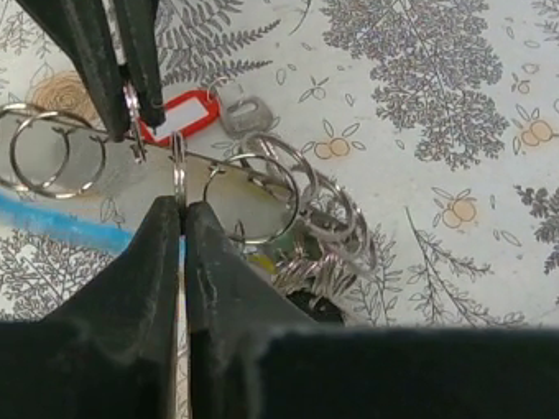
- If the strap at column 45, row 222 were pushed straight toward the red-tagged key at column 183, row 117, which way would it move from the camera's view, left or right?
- right
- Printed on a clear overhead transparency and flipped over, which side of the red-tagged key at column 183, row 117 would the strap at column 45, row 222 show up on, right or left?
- right
